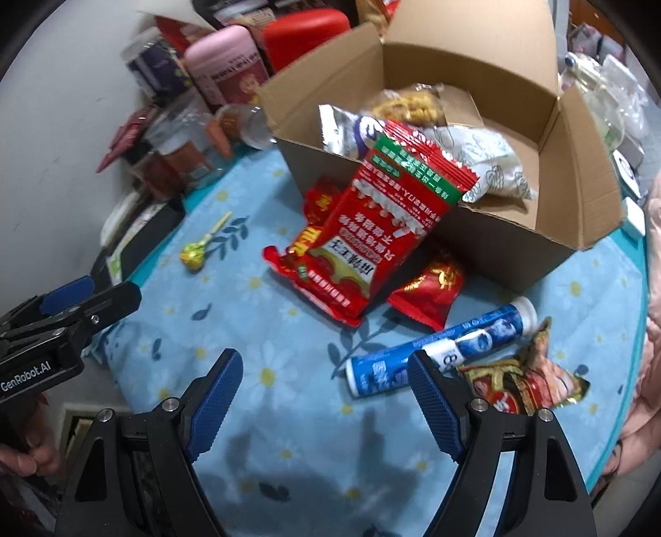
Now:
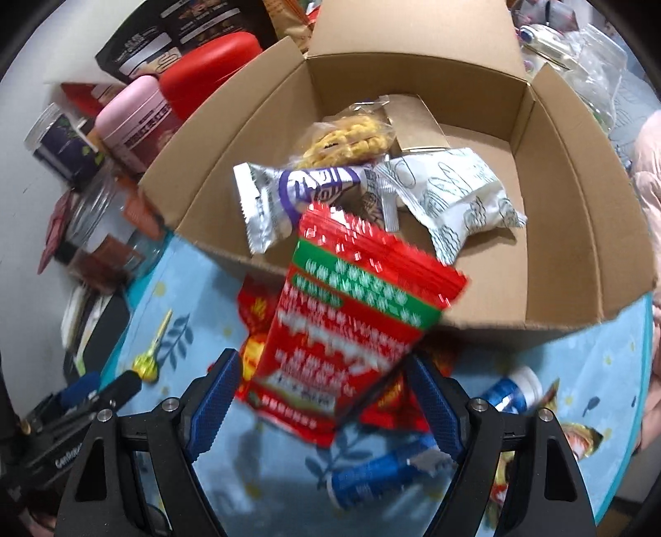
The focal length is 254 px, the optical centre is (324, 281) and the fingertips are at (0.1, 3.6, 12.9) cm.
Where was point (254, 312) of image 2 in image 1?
[318, 205]
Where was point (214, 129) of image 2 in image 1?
[310, 76]
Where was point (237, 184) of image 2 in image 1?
[321, 117]
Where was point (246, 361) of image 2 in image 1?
[302, 242]
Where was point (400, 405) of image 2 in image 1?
[424, 297]
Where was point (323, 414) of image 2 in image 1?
[359, 288]
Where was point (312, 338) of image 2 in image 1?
[374, 200]
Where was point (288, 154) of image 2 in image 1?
[358, 109]
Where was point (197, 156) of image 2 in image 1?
[297, 89]
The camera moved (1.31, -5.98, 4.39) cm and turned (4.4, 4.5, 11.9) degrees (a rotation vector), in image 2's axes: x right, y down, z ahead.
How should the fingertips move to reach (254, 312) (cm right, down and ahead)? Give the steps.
Same point in image 1: (318, 205)
Lens distortion: small
With the camera's turn undone = (318, 205) rotated by (-4.4, -4.5, -11.9) degrees = (285, 230)
Shift in y = 230 − 312 = -82 px
Pixels from centre = 230 − 281 = -51 px
Depth = (focal length × move down − pixels from centre × move ahead) ÷ shift = (254 × (-5.98) − (-51) × 4.39) ÷ (-82) = (-1518.92 − (-223.89)) ÷ (-82) = -1295.03 ÷ (-82) = 15.8 cm
Right of the camera ≈ -4.6 cm
Down from the camera ≈ 2.0 cm
Offset = (right, down, depth) − fingertips = (-4.6, 2.0, 15.8) − (0.1, 3.6, 12.9) = (-4.7, -1.6, 2.9) cm
If I closed now, would that point be between the fingertips? no
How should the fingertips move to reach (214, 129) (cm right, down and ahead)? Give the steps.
Same point in image 1: (310, 76)
Lens distortion: too large to triangulate
Estimated depth ≈ 13.9 cm
Right of the camera ≈ -7.5 cm
Down from the camera ≈ -10.3 cm
Offset = (right, down, depth) − fingertips = (-7.5, -10.3, 13.9) − (0.1, 3.6, 12.9) = (-7.6, -13.9, 1.0) cm
If I closed now, would that point be between the fingertips? no
